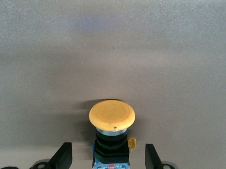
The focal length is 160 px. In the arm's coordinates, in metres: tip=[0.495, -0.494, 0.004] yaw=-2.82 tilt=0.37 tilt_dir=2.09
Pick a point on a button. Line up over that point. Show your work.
Button: at (112, 134)
Going straight down, the gripper lands at: (108, 155)
Error right in the image ~ 0.004 m
Error up in the image ~ 0.042 m
Image right, in the arm's axes = (cos(yaw), sin(yaw)) = (cos(-2.82), sin(-2.82)) = (-0.949, -0.316)
Image up, in the arm's axes = (-sin(yaw), cos(yaw)) = (0.316, -0.949)
Move = error right * image right + error up * image up = 0.004 * (-0.949, -0.316) + 0.042 * (0.316, -0.949) = (0.009, -0.041) m
New position = tip + move = (0.495, -0.494) + (0.009, -0.041) = (0.504, -0.535) m
Distance to move = sqrt(0.009**2 + (-0.041)**2) = 0.042 m
Lined up already (within 0.02 m)? 0.042 >= 0.02, so no
